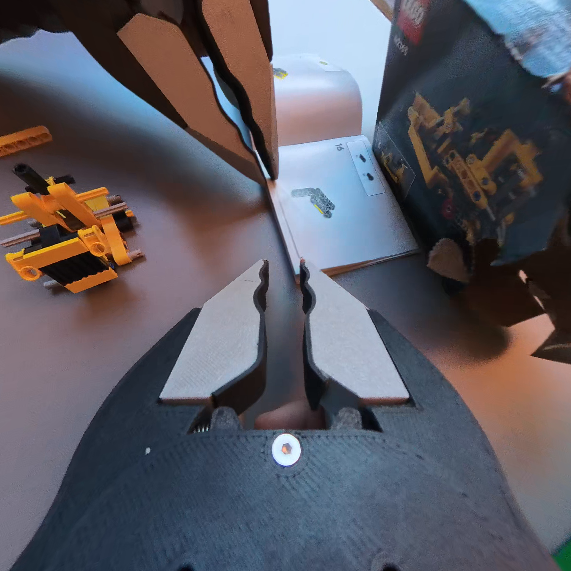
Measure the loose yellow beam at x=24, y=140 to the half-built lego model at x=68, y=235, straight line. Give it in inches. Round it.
Best guess: 5 in.

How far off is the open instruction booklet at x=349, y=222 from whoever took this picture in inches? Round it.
Looks like 7 in.

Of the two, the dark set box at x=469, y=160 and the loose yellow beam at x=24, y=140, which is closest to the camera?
Pretty sure it's the dark set box.

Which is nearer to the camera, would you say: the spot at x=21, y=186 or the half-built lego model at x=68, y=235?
Closer: the half-built lego model at x=68, y=235

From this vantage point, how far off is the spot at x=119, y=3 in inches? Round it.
4 in, roughly.

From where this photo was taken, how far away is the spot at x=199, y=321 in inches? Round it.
4 in from the camera.

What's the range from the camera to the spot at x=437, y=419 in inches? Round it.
Roughly 2 in.

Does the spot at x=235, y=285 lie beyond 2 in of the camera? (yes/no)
Yes.

